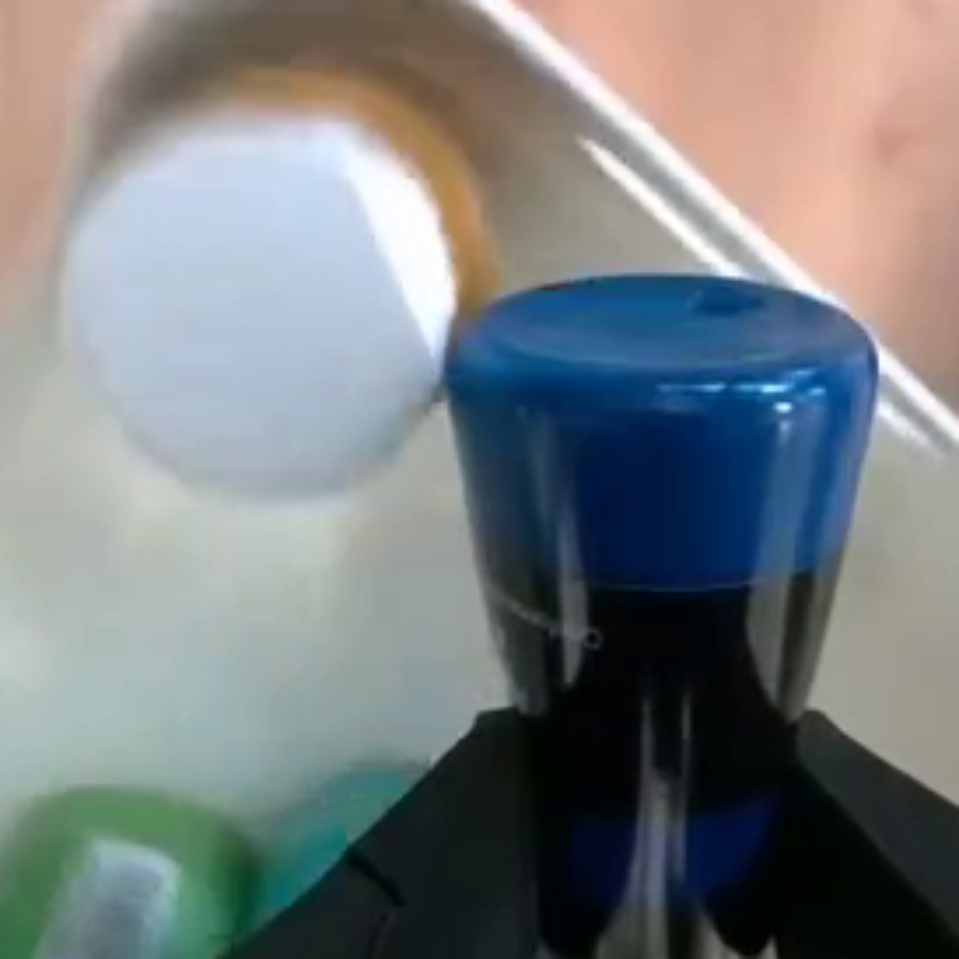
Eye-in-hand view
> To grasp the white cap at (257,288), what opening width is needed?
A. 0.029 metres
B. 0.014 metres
A. 0.029 metres
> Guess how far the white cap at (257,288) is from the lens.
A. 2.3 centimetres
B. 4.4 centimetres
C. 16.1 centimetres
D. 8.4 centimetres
D. 8.4 centimetres
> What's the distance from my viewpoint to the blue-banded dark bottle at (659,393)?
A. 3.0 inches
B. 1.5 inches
A. 3.0 inches
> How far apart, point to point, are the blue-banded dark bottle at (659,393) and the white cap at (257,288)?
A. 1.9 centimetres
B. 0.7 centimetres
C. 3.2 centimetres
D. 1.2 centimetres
C. 3.2 centimetres
